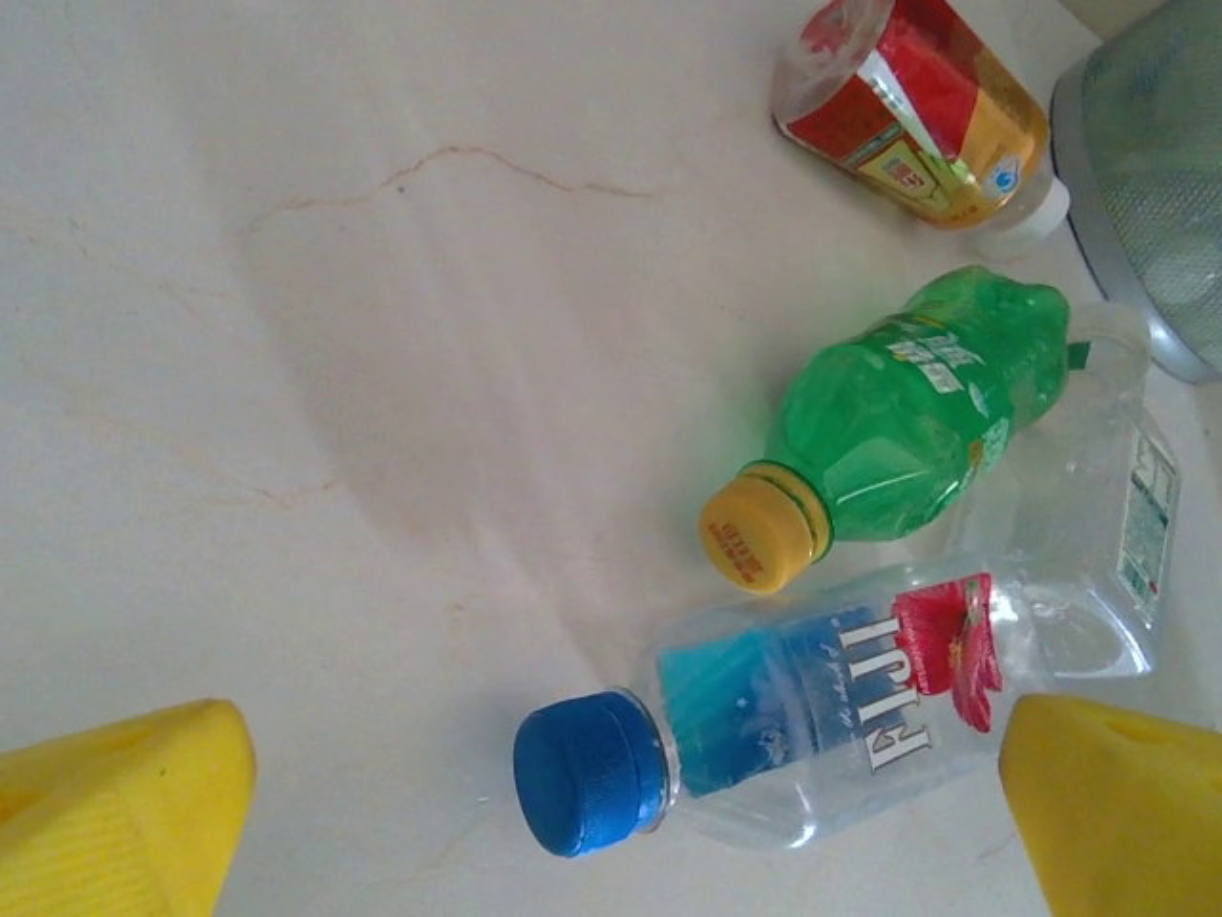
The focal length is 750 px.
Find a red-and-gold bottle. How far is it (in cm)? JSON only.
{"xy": [917, 106], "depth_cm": 25.9}
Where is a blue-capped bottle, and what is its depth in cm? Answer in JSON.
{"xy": [823, 707], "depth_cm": 16.6}
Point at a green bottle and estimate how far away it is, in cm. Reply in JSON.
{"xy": [898, 430], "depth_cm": 20.5}
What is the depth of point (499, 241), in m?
0.213
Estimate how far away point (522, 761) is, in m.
0.158
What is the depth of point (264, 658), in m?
0.159
